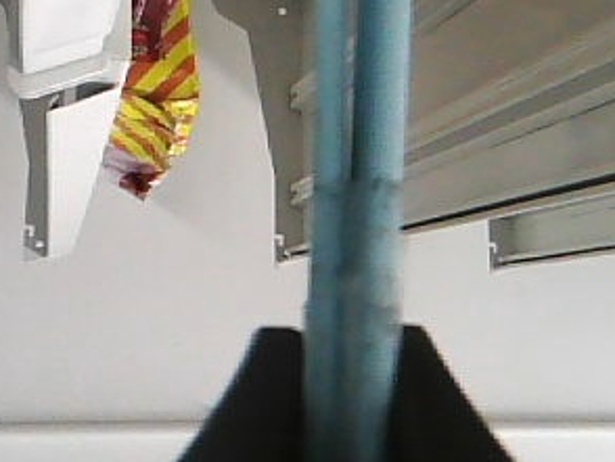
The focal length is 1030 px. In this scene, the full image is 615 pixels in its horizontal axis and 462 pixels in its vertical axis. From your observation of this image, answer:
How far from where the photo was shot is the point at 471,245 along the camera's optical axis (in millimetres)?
1494

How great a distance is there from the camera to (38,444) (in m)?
1.354

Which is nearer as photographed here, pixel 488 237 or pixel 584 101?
pixel 584 101

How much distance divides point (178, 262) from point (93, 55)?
103.2 centimetres

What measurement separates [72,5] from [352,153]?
228 millimetres

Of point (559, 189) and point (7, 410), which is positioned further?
point (7, 410)

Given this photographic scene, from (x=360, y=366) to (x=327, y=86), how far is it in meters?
0.030

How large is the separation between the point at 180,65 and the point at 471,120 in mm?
223

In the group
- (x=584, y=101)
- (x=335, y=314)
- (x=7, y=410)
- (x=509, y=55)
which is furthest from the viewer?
(x=7, y=410)

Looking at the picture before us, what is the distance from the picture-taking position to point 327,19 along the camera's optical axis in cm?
10.9

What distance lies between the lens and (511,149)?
0.711 metres

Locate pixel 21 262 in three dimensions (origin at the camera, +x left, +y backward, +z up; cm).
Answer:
(36.7, -136.3, -3.9)

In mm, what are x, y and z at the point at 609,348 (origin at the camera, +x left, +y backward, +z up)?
(-454, -1551, -174)

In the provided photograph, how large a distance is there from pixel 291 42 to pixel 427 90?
45.0 cm

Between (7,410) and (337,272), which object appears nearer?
(337,272)

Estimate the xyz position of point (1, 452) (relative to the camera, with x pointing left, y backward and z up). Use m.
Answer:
(0.380, -1.343, -0.274)

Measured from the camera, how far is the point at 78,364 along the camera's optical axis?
1370 millimetres

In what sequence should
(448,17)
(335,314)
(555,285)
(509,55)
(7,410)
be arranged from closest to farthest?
(335,314) → (509,55) → (448,17) → (7,410) → (555,285)

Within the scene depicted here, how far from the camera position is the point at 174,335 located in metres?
1.400

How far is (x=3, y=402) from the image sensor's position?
1.347 metres

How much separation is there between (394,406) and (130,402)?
4.324 feet

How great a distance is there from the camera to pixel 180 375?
1.401m

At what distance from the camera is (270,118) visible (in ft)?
4.171
